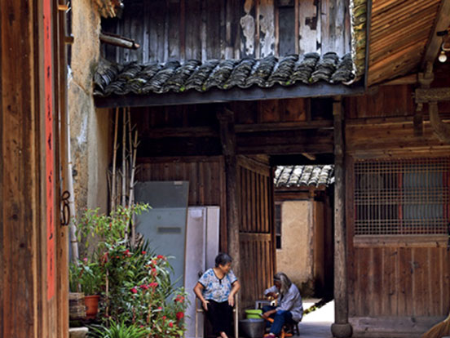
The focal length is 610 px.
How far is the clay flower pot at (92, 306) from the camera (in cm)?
680.9
